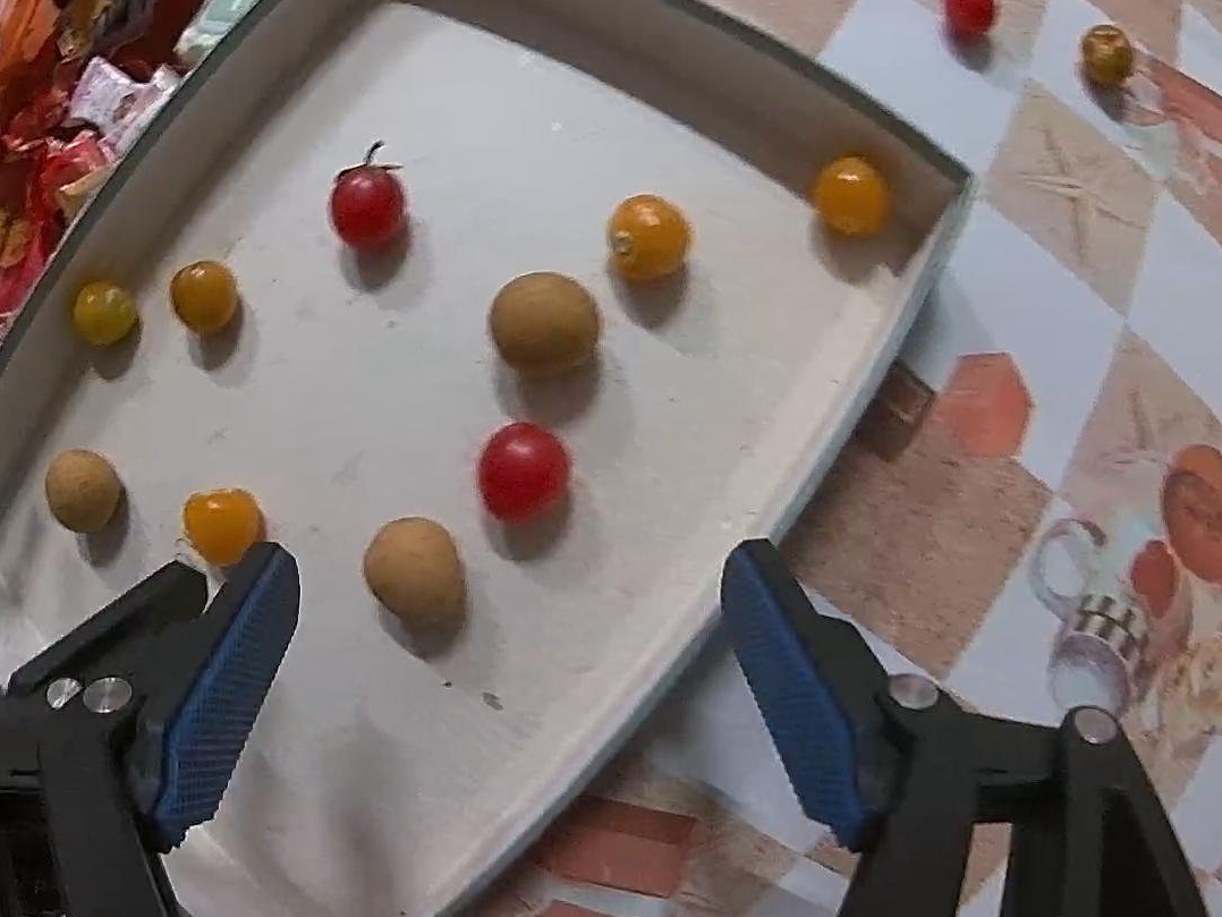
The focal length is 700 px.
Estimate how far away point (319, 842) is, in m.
0.166
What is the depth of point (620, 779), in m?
0.164
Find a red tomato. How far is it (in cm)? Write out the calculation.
Location: (522, 470)
Edge pixels: (483, 498), (559, 441)
Apparent size = sqrt((559 - 483)^2 + (498 - 441)^2) = 95 px
True size: about 2.2 cm
Distance = focal length * true size / apparent size = 700 * 2.2 / 95 = 16.2 cm
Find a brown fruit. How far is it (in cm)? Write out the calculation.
Location: (540, 322)
Edge pixels: (489, 324), (600, 324)
Apparent size = 600 - 489 = 111 px
True size: about 2.7 cm
Distance = focal length * true size / apparent size = 700 * 2.7 / 111 = 17.0 cm
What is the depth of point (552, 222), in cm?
19.3
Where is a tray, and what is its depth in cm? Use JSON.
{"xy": [534, 82], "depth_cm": 20.5}
